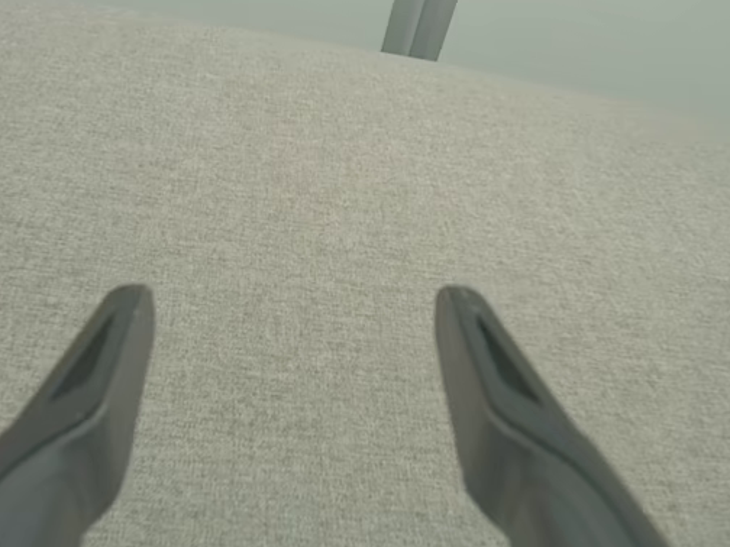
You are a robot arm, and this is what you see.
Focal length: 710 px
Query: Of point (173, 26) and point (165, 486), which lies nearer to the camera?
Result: point (165, 486)
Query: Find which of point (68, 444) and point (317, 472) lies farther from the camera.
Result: point (317, 472)
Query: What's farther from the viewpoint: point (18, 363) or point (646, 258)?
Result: point (646, 258)
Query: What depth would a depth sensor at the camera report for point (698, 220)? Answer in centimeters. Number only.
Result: 36.0
